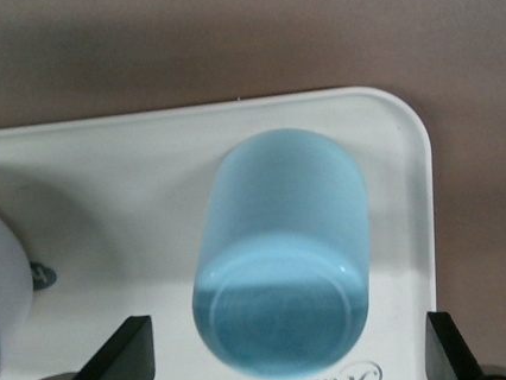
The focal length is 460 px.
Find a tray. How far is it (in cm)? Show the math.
Location: (101, 197)
Edge pixels: (35, 261), (432, 257)
Size in pixels = √((432 − 35)² + (261 − 257)²) = 397 px
Real size ≈ 19.8 cm
Distance = focal length × real size ÷ size in pixels = 460 × 19.8 ÷ 397 = 22.9 cm
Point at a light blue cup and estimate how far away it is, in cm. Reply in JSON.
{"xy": [284, 263], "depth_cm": 13.5}
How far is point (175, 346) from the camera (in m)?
0.245
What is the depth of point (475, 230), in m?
0.235
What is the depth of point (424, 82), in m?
0.209
